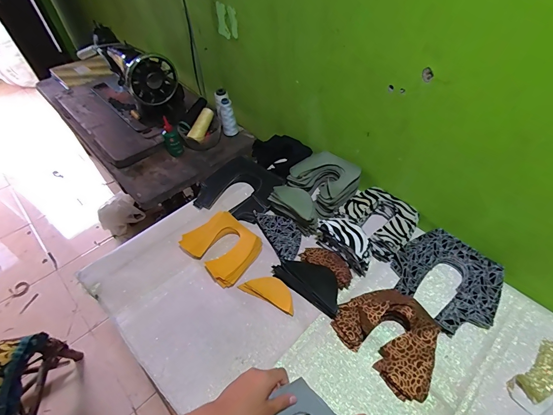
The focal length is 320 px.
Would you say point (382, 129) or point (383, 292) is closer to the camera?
point (383, 292)

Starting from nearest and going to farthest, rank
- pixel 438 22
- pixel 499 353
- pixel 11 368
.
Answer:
pixel 438 22 → pixel 499 353 → pixel 11 368

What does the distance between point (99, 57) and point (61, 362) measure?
4.017ft

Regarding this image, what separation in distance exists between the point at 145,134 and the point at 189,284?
55.5cm

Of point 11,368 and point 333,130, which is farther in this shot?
point 11,368

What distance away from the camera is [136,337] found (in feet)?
1.99

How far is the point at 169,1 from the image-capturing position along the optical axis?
51.14 inches

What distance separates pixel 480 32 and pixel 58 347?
1.50 m

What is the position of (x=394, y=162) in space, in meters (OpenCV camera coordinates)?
(0.260, -0.098, 0.677)

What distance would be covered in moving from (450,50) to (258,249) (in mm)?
510

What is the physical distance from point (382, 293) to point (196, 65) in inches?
37.74

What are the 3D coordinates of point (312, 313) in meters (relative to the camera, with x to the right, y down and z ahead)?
(0.071, 0.207, 0.613)

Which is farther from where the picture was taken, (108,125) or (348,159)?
(108,125)

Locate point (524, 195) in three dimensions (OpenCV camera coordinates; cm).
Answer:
(41.5, -2.0, 50.1)

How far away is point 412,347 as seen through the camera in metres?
0.53

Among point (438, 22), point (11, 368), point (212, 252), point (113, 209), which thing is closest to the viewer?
point (438, 22)

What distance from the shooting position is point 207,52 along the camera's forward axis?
1059 millimetres

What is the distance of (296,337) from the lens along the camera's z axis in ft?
1.93

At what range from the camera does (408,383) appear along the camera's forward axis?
496mm

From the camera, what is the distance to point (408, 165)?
25.82 inches

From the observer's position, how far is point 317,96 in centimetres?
77.3

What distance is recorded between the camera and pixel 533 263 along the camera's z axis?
0.56m

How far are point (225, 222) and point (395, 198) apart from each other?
402 mm
